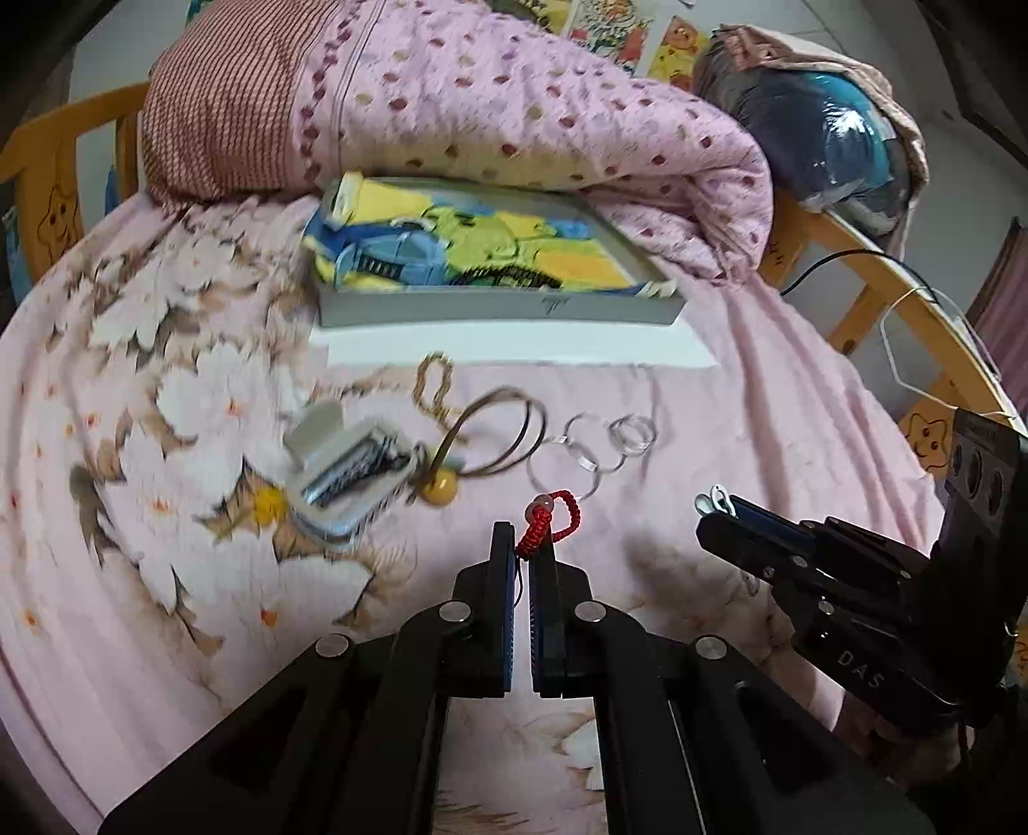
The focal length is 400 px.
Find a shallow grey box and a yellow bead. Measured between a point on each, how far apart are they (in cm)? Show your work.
Shallow grey box: at (344, 308), depth ≈ 24.7 cm
Yellow bead: at (441, 491), depth ≈ 18.8 cm
Difference across the image ≈ 14.2 cm
Depth difference = 24.7 - 18.8 = 5.9 cm
Straight-line distance = √(difference across the image² + depth difference²) = √(14.2² + 5.9²) = 15.4 cm
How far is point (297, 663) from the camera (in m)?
0.058
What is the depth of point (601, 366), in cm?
30.8
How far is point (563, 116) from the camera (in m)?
0.342
